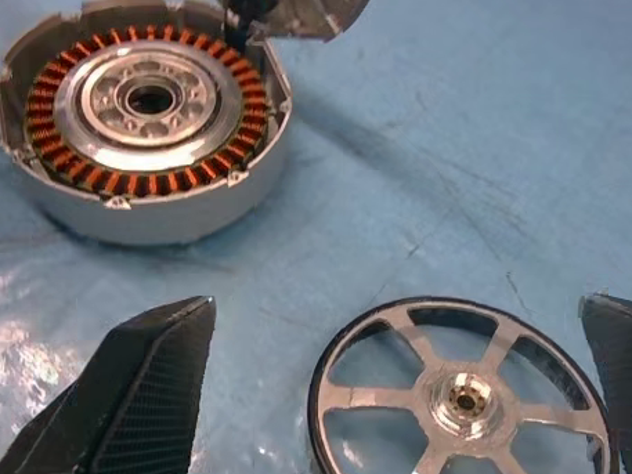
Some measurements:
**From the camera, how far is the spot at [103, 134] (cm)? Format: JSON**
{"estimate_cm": 17.4}

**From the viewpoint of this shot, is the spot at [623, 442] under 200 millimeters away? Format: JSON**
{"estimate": true}

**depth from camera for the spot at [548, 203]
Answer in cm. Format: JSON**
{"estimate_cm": 22.5}

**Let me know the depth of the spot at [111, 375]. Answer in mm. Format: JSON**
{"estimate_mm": 71}

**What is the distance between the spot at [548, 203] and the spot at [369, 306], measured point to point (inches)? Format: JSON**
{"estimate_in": 3.9}

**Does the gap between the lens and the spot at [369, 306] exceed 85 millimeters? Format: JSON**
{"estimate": true}

